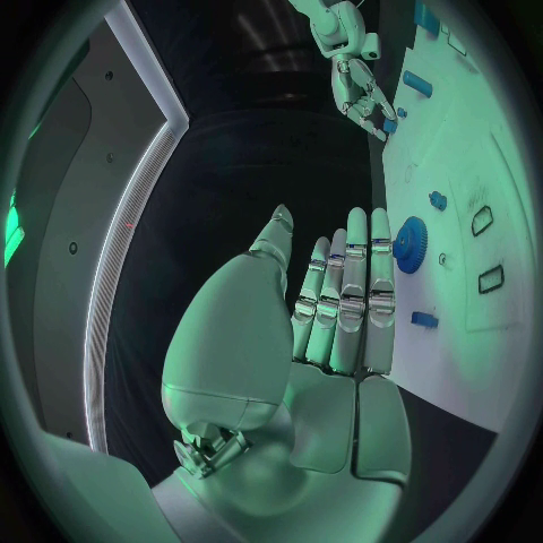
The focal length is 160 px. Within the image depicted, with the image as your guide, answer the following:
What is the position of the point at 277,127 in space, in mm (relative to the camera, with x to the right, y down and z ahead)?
(17, -645, 717)

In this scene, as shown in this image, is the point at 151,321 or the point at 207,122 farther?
the point at 207,122

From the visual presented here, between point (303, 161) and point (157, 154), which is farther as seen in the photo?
point (157, 154)

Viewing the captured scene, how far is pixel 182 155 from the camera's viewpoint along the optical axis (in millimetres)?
863

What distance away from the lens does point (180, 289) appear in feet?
2.21

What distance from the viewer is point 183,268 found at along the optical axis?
2.257ft

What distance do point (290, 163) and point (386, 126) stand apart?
0.50 m

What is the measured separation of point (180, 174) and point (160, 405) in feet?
3.70

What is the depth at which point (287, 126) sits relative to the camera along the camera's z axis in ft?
2.31

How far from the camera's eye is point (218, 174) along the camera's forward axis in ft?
2.43

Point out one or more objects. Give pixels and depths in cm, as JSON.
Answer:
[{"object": "gear", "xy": [410, 242], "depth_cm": 14.6}]

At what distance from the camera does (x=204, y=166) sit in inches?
30.71

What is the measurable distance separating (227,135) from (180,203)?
1.448 feet

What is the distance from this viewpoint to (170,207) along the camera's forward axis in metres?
0.79

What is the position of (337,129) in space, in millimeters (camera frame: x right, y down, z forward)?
(334, -604, 644)

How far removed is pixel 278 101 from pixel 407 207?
1.01m

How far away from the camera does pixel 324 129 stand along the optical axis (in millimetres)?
659
